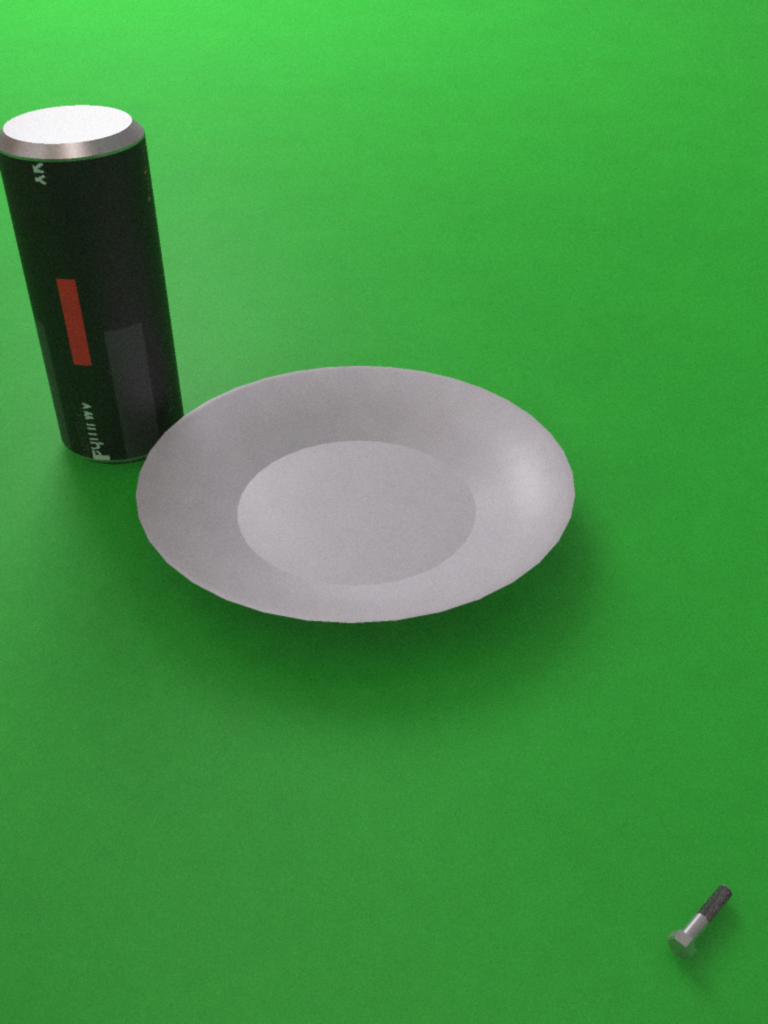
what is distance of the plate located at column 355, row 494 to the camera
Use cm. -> 40.6 centimetres
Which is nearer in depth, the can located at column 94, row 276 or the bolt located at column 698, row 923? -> the bolt
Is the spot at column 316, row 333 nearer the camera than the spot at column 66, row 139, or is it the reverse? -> the spot at column 66, row 139
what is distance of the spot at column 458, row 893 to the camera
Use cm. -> 27.0 centimetres
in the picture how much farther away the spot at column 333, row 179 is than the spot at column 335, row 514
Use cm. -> 31.1 centimetres
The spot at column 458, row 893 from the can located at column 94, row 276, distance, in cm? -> 25.0 centimetres
